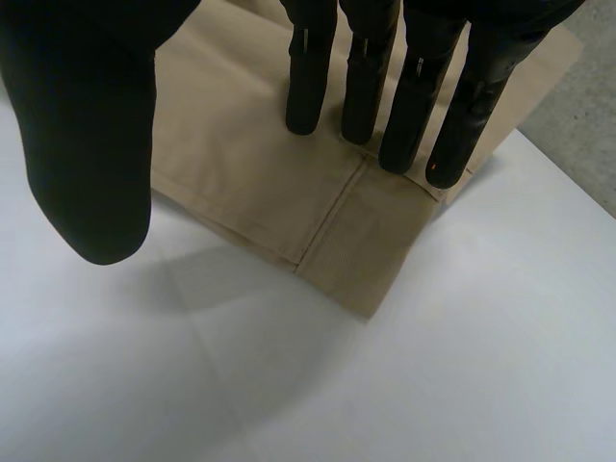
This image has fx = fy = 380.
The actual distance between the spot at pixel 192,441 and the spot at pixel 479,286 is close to 249mm.
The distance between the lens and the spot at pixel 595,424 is 278mm.
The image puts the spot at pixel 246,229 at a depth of 271mm.
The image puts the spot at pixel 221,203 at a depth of 270mm.
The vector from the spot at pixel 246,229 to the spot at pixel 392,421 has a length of 160mm.
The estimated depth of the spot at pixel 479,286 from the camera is 321mm.
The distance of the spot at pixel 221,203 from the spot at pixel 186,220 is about 30mm.
